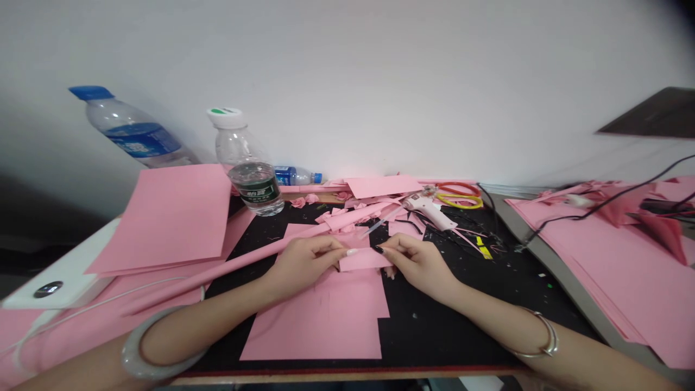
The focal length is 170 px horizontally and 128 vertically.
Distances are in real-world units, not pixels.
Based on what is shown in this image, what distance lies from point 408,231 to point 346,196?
15.7 cm

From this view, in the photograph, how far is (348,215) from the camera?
313mm

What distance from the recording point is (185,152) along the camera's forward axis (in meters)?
0.325

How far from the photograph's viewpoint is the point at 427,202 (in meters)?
0.355

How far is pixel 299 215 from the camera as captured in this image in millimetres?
339

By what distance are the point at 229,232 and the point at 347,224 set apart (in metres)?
0.207

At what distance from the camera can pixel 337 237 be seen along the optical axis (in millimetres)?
304

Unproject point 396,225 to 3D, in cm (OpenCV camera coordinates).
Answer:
(9.5, 7.7, 33.2)

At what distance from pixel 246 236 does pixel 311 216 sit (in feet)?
0.395

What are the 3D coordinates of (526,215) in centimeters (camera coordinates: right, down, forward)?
(37.3, 5.6, 35.8)

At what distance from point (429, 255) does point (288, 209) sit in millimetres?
267

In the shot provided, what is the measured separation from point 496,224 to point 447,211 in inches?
3.61

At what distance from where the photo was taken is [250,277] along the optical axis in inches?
9.72

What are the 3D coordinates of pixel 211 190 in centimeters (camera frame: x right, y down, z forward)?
(-21.4, -1.1, 26.9)

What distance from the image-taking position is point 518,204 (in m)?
0.383

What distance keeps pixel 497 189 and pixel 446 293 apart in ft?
1.281

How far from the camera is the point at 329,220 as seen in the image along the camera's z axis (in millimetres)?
300

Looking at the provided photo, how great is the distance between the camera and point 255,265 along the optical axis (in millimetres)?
251
